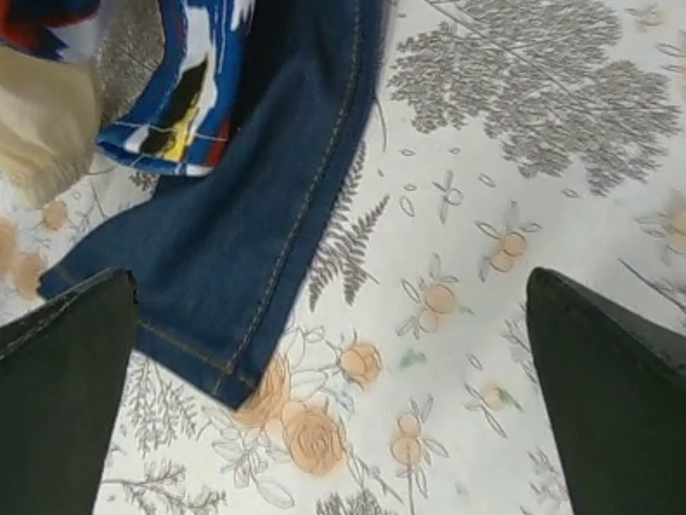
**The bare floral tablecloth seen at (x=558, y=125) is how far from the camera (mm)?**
~259 mm

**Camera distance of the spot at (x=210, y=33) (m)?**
~0.307 m

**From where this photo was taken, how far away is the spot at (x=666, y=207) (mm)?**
~237 mm

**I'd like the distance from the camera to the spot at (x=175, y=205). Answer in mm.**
~333 mm

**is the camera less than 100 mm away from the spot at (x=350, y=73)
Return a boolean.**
false

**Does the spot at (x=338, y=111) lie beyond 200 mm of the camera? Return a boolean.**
true

